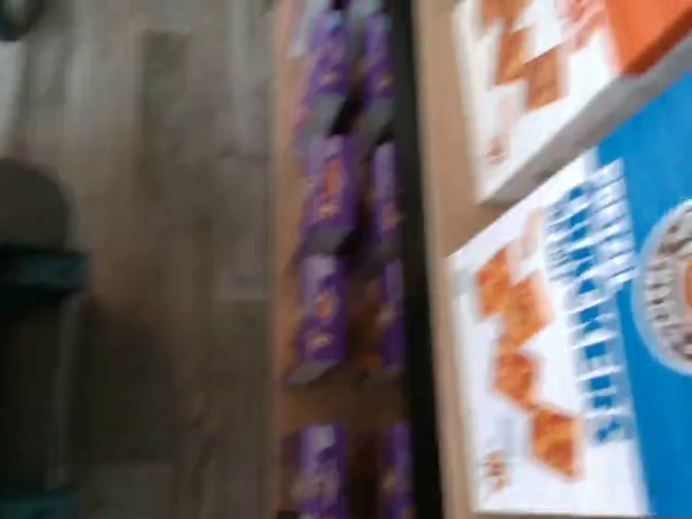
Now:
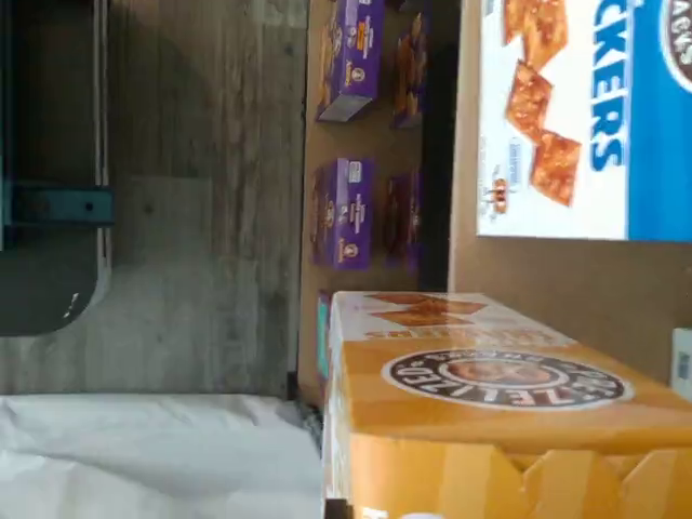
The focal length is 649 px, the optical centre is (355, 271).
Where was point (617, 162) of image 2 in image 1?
[621, 436]
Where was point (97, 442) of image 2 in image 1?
out of view
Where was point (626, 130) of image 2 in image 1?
[627, 404]
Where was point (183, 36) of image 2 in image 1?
[147, 317]
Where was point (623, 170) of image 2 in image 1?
[629, 443]
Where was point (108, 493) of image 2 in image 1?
out of view
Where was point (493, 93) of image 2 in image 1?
[473, 366]
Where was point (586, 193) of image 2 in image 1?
[593, 468]
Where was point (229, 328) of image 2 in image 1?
out of view
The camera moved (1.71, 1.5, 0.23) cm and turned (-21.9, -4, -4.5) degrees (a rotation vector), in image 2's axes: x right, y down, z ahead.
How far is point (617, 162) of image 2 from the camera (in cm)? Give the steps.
In image 1: (621, 436)
Lens distortion: small
Without the rotation = (621, 436) rotated by (21.9, 4, 4.5) degrees = (663, 208)
Parallax in x = 663 − 617 = 46 px
Pixels from centre = 663 − 355 = 308 px
Depth = (focal length × move right − pixels from centre × move ahead) / parallax = (649 × 1.71 − 308 × 0.23) / 46 = (1109.79 − 70.84) / 46 = 1038.95 / 46 = 22.6 cm
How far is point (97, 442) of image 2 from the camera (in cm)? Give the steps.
In image 1: out of view, so can't triangulate
Depth by eye ≈ 99.1 cm
